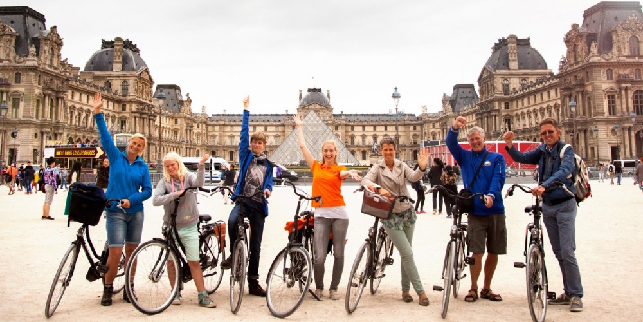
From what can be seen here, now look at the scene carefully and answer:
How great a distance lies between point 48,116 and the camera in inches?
1519

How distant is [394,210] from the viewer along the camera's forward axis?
380 centimetres

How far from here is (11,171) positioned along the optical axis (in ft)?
61.8

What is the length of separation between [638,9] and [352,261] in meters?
47.2

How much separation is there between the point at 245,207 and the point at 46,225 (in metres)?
6.71

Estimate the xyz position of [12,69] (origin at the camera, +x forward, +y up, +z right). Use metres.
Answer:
(37.12, 7.96, -26.84)

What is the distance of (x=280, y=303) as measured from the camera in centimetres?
370

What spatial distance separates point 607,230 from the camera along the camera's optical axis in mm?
7652

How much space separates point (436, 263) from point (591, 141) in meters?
40.1

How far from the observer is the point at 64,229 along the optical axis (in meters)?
8.16

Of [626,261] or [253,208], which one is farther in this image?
[626,261]

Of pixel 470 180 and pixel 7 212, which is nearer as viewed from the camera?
pixel 470 180

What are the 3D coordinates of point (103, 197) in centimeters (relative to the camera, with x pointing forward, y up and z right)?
(366, -31, -187)

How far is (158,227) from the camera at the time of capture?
8.27 metres

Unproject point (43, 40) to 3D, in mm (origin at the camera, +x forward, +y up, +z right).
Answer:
(38094, 10689, -24789)

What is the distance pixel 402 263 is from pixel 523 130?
5262 centimetres

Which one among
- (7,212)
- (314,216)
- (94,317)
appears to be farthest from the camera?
(7,212)

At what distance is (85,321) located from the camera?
3387 mm

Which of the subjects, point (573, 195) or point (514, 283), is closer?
point (573, 195)

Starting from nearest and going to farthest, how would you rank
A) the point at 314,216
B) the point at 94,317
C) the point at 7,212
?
the point at 94,317, the point at 314,216, the point at 7,212

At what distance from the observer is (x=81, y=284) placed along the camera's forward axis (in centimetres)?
447

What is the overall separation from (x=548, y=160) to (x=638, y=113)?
42.5 m

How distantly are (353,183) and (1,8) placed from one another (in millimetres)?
37125
